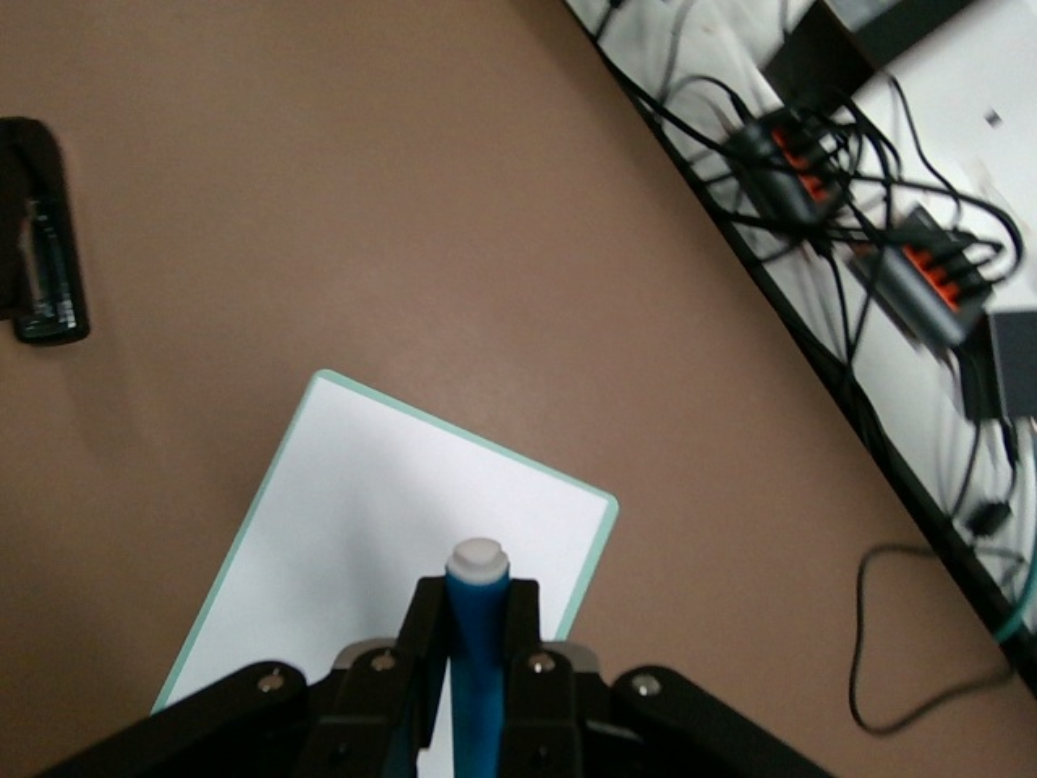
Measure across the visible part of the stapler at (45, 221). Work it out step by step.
Actual span ≈ 13.3 cm
Opposite edges: (45, 127), (45, 344)
Span in the image = 344 - 127 = 217 px
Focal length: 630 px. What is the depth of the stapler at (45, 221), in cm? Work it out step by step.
Depth = focal length * actual span / span in the image = 630 * 13.3 / 217 = 38.6 cm
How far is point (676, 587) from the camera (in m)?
0.433
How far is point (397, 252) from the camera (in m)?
0.427
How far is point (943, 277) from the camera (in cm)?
46.3
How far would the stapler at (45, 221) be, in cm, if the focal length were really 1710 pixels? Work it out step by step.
Depth = focal length * actual span / span in the image = 1710 * 13.3 / 217 = 104.8 cm
